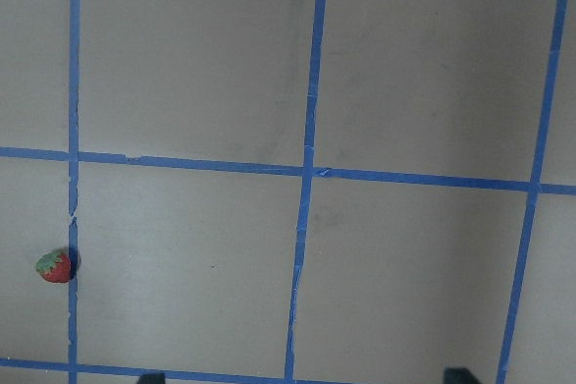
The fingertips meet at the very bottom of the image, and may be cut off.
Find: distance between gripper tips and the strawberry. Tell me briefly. About 382 millimeters.
